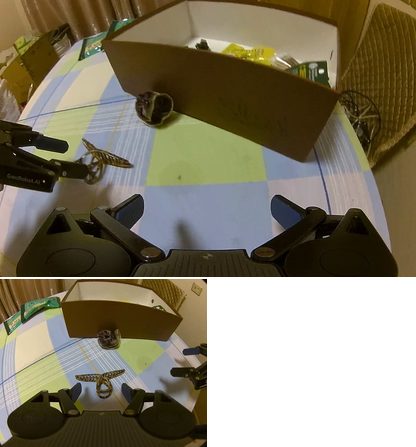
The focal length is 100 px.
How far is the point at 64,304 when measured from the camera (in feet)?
0.54

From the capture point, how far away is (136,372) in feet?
0.72

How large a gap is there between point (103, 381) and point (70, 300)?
0.23m

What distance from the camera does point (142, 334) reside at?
10.12 inches

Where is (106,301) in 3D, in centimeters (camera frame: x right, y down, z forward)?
(0.8, -12.0, 16.7)

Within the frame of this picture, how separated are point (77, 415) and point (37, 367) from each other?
0.21 meters

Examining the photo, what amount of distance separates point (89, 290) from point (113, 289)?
10.2 cm

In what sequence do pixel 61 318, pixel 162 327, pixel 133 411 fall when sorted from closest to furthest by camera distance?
pixel 133 411, pixel 162 327, pixel 61 318

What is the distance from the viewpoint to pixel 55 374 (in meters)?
0.20

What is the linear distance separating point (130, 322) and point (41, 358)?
24.7 centimetres

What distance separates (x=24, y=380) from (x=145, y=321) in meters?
0.34

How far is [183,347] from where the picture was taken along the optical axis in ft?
0.94

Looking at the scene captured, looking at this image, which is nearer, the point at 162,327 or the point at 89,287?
the point at 162,327

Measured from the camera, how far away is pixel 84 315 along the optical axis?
19.6cm

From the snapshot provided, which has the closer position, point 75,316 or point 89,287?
point 75,316

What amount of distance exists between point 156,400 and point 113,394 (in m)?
0.13

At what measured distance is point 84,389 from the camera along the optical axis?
0.19m

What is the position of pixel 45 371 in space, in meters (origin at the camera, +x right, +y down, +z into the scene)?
(-0.138, 0.024, 0.204)

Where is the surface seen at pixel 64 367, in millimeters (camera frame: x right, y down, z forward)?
(-89, 14, 213)

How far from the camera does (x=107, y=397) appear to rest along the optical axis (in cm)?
18.6

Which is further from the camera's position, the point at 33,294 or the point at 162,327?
the point at 33,294

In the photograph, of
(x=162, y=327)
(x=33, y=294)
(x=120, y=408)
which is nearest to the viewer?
(x=120, y=408)

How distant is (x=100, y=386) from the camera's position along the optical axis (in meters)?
0.20
